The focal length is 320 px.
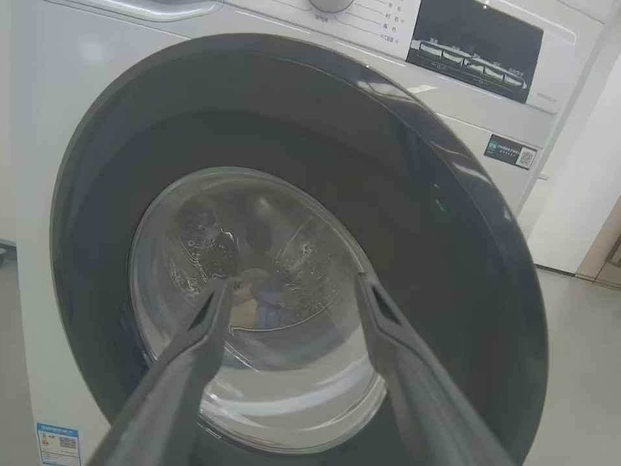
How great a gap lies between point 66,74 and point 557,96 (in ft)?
1.570

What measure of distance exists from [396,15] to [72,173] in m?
0.324

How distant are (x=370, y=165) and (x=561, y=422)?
53.51 inches

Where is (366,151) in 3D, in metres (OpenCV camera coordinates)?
(0.035, -0.052, 0.207)

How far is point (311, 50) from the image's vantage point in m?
0.196

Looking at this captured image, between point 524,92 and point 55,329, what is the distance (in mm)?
609

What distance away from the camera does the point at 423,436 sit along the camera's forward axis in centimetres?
6.2

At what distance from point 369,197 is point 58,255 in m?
0.342

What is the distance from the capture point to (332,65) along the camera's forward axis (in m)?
0.194

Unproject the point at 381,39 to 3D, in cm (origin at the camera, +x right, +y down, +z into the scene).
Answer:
(6.0, -16.7, 28.1)

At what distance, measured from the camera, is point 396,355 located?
0.078m

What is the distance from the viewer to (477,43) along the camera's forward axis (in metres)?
0.288

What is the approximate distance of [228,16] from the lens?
270 mm

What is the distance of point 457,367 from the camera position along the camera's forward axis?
21.9cm

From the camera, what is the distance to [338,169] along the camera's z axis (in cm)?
22.1

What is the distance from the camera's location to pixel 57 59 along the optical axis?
0.293m

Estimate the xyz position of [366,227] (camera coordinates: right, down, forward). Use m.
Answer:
(0.039, -0.003, 0.227)

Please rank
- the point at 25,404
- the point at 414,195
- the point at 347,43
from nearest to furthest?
1. the point at 414,195
2. the point at 347,43
3. the point at 25,404

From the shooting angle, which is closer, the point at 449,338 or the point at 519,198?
the point at 449,338

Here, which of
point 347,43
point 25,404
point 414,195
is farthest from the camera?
point 25,404

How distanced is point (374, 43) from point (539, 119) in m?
0.179

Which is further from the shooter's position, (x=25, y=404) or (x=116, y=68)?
(x=25, y=404)

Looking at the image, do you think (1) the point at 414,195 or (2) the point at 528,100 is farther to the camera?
(2) the point at 528,100
